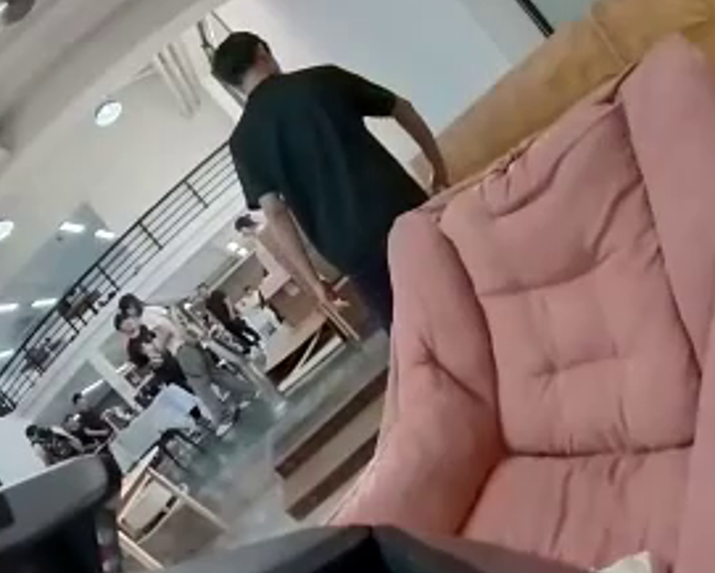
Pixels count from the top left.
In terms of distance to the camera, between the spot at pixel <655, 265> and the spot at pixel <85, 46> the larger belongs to the spot at pixel <85, 46>.
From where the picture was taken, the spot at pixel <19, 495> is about 0.5 feet away.
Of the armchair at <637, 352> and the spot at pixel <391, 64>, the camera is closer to the armchair at <637, 352>.
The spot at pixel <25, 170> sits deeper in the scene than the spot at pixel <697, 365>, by 5.7 feet.
